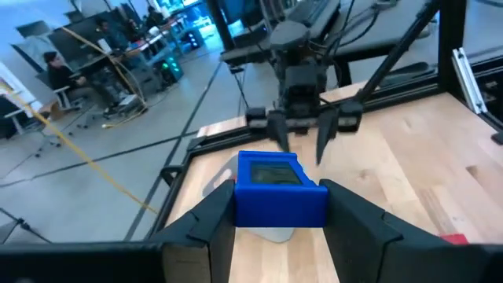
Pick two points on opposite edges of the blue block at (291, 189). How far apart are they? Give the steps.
True span ≈ 3.4 cm
Edges: (234, 188), (327, 190)
Span in the image = sqrt((327 - 234)^2 + (190 - 188)^2) = 93 px
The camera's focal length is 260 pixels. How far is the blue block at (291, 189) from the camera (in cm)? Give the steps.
Depth = focal length * true span / span in the image = 260 * 3.4 / 93 = 9.5 cm
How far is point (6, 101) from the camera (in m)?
4.143
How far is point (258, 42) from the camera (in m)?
1.067
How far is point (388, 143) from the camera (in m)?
0.564
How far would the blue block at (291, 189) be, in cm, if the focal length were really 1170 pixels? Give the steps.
Depth = focal length * true span / span in the image = 1170 * 3.4 / 93 = 42.8 cm
